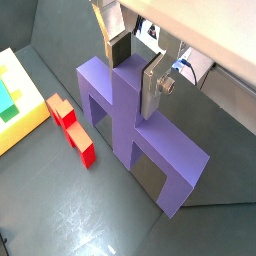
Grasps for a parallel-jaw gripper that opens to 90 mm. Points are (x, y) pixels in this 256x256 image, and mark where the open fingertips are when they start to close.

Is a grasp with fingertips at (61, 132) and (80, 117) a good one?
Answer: Yes

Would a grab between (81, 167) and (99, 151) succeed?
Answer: No

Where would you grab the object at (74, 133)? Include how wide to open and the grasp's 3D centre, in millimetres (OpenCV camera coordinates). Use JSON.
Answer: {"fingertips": [[64, 133], [80, 119]], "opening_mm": 45, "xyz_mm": [-123, -3, 366]}

